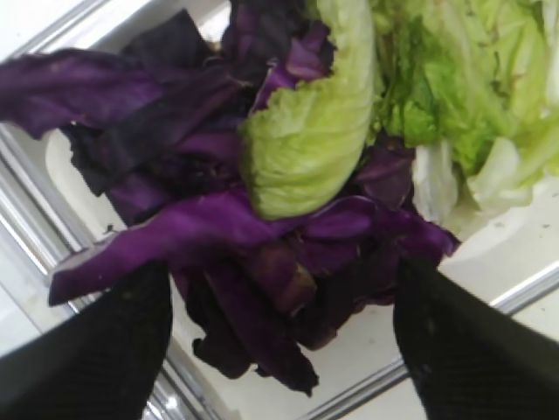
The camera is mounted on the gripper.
Along the viewing direction, how far away is the dark purple cabbage at (x=218, y=236) in centimetres?
=> 12.5
So how far is the dark purple cabbage at (x=218, y=236) from point (x=310, y=17) in centimetres?
=> 7.1
If I'm looking through this camera, how far away is point (x=358, y=346) in centimetres?
=> 17.6
How much more distant than point (x=196, y=149) is point (x=364, y=374) in centimetres?
=> 4.7
Depth to point (x=462, y=23), please. Give it in centimetres.
=> 13.2
Estimate the camera's range to point (x=526, y=382). Give it in centimetres.
=> 6.1
